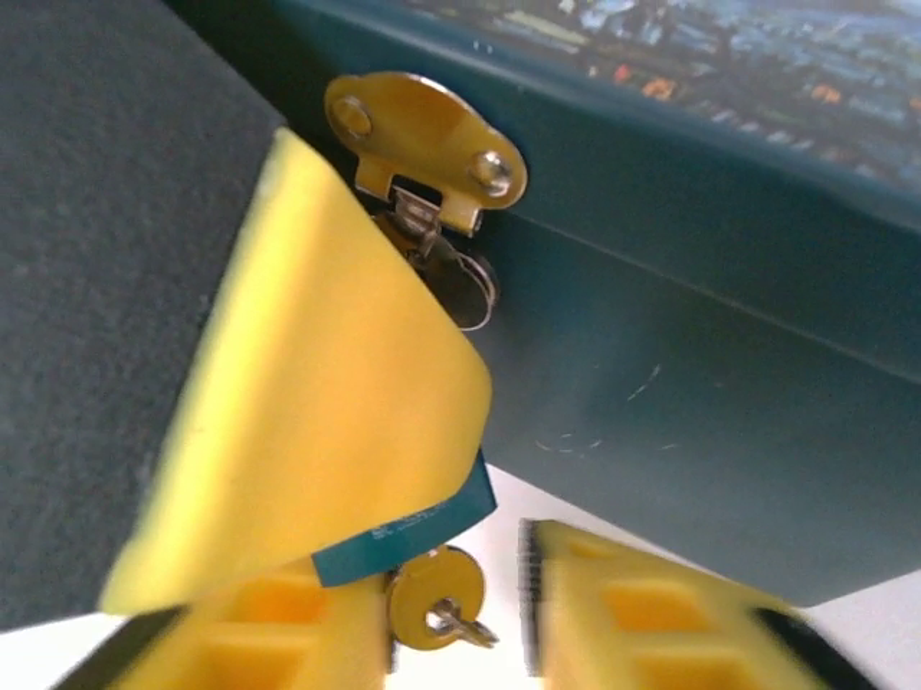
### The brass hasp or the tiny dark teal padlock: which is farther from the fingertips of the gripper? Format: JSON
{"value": "brass hasp"}

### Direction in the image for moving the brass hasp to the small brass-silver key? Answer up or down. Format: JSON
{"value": "down"}

